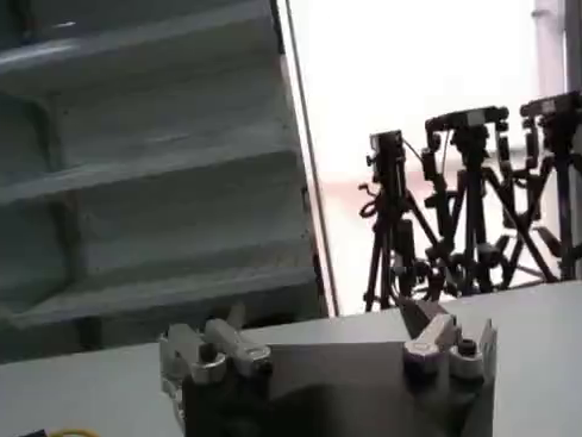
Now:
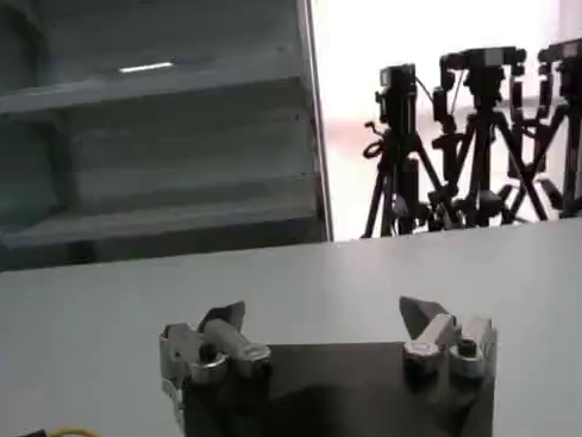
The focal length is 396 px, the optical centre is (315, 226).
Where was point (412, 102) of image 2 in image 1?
[401, 167]
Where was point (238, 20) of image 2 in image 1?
[235, 97]
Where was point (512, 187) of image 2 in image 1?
[509, 237]
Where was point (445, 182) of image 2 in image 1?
[441, 238]
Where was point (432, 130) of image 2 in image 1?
[424, 189]
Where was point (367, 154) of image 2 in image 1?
[363, 213]
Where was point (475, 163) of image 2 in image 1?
[469, 218]
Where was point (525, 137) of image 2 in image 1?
[517, 188]
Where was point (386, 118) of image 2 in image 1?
[378, 179]
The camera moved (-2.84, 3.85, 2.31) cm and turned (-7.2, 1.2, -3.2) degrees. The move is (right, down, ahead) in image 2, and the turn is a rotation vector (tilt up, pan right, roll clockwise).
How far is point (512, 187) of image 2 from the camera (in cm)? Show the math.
Same point in image 1: (509, 237)
Lens distortion: small
Without the rotation = (509, 237) rotated by (7.2, -1.2, 3.2) degrees = (500, 198)
Shift in x = 500 - 512 = -12 px
Pixels from centre = 500 - 315 = 185 px
Depth = (focal length · move right - pixels from centre · move ahead) / shift = (396 · (-2.84) - 185 · 2.31) / (-12) = (-1124.64 - 427.35) / (-12) = -1551.99 / (-12) = 129.3 cm
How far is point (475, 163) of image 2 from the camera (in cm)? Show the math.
Same point in image 1: (469, 218)
Lens distortion: small
Without the rotation = (469, 218) rotated by (7.2, -1.2, 3.2) degrees = (462, 177)
Shift in y = 177 - 163 = 14 px
Pixels from centre = 177 - 226 = -49 px
Depth = (focal length · move down - pixels from centre · move ahead) / shift = (396 · 3.85 - (-49) · 2.31) / 14 = (1524.6 - (-113.19)) / 14 = 1637.79 / 14 = 117.0 cm
